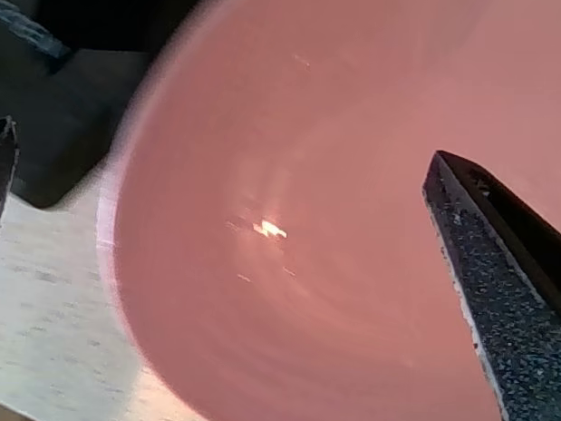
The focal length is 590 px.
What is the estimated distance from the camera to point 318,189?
6.80 inches

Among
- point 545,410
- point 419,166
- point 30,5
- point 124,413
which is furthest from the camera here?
point 124,413

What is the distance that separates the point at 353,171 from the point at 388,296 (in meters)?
0.051

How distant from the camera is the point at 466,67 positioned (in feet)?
0.519

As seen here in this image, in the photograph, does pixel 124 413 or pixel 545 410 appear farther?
pixel 124 413

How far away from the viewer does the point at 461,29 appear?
0.149m

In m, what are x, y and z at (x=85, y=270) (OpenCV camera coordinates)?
(-0.065, 0.020, 0.188)

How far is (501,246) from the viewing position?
0.327 feet

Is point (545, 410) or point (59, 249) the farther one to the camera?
point (59, 249)

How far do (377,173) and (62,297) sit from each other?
0.111m

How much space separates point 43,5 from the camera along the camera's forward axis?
0.125m

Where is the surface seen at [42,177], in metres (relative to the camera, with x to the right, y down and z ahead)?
(-0.066, -0.009, 0.154)

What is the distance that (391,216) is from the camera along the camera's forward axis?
0.183 m

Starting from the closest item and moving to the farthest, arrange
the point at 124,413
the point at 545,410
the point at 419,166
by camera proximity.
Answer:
the point at 545,410 → the point at 419,166 → the point at 124,413

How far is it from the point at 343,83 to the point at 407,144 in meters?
0.029

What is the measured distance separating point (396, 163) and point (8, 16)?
11.0 cm

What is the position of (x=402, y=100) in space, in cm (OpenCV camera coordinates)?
(3.1, -2.9, 16.1)

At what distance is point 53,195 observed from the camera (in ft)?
0.521

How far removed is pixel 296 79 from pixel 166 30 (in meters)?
0.035

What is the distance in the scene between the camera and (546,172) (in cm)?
18.4

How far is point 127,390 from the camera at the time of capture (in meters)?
0.232

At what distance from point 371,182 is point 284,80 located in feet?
0.146
